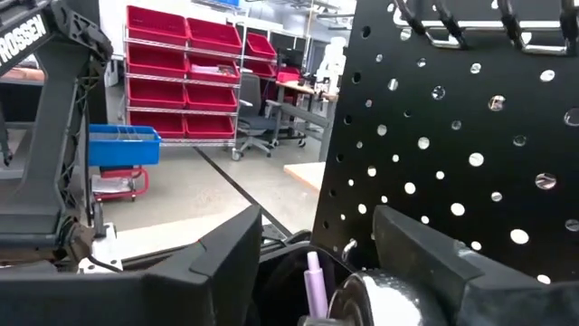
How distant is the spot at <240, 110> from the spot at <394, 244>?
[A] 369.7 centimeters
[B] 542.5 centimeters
A
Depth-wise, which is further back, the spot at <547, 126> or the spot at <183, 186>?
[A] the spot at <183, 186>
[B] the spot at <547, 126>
A
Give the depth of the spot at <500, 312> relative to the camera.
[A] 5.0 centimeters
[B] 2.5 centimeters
A
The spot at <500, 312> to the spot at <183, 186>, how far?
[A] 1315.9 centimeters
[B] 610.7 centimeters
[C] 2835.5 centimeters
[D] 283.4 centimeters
D
